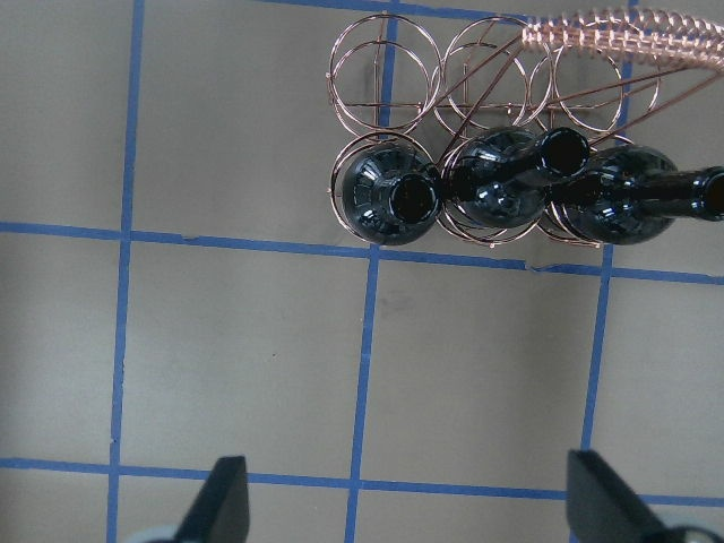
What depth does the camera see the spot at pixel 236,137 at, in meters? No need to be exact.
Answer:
0.51 meters
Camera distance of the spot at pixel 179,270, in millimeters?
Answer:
514 millimeters
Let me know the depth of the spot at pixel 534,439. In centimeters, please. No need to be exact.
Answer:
54 centimeters
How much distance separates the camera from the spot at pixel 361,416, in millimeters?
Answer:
533 millimeters
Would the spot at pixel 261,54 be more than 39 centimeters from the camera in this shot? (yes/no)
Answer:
yes
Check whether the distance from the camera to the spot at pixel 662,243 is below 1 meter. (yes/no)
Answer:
yes
